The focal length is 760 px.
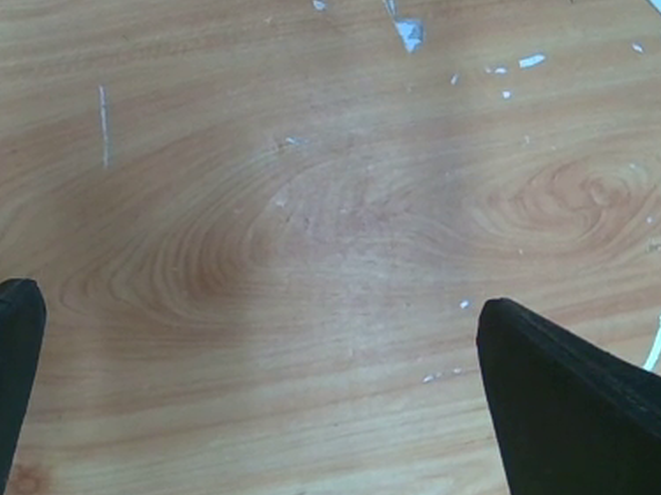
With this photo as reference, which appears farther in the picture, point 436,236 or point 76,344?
point 436,236

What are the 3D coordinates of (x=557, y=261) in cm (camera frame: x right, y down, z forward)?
(7.3, 0.4, 25.6)

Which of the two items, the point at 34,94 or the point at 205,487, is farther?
the point at 205,487

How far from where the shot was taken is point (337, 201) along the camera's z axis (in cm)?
23.1

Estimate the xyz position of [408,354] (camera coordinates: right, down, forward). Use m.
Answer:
(0.024, 0.034, 0.245)

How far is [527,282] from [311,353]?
75 mm

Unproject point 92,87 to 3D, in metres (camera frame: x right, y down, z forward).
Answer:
(-0.066, -0.045, 0.205)

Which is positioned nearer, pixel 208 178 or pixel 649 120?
pixel 208 178

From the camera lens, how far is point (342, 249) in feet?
0.767

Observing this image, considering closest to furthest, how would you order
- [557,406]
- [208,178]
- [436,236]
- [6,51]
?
[557,406], [6,51], [208,178], [436,236]

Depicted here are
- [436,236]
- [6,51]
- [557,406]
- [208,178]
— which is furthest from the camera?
[436,236]

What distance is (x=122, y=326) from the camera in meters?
0.218

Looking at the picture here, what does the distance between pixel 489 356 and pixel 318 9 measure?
121 mm

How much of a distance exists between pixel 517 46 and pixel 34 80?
0.146 metres

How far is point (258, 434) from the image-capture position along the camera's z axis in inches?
9.23

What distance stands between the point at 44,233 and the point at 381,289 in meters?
0.102

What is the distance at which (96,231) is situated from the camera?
0.211 meters

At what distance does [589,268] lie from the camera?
0.259 meters

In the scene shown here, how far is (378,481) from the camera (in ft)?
0.815

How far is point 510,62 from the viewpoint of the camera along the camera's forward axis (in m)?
0.241

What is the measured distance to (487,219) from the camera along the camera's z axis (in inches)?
9.69

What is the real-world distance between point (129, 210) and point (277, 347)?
61mm

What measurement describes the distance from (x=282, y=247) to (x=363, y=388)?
0.052m
